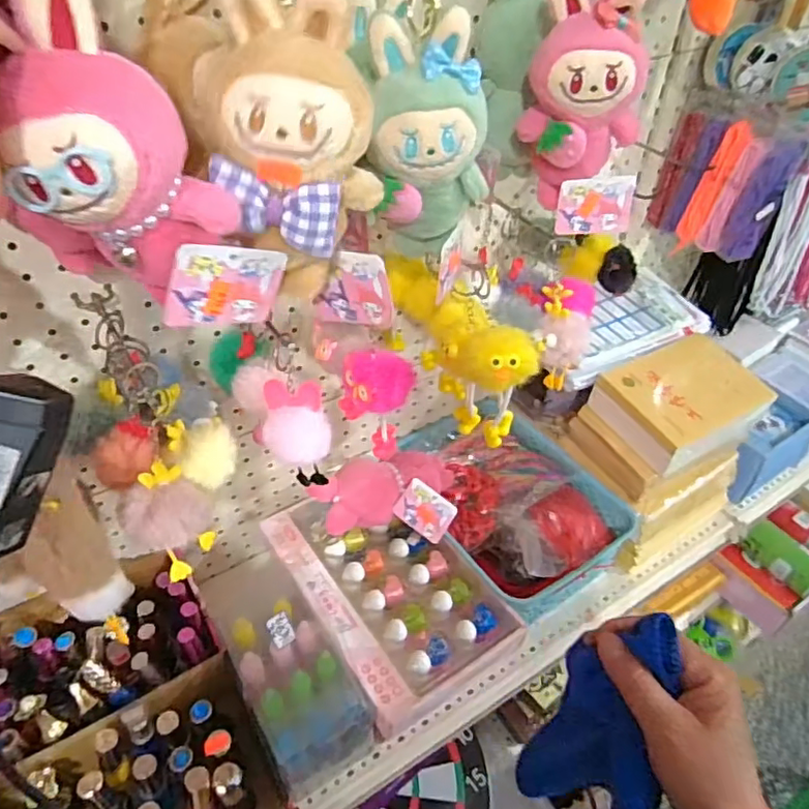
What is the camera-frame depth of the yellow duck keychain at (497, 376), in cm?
54.1
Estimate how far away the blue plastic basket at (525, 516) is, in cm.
76.7
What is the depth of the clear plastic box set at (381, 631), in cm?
68.0
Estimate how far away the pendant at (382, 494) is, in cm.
71.6
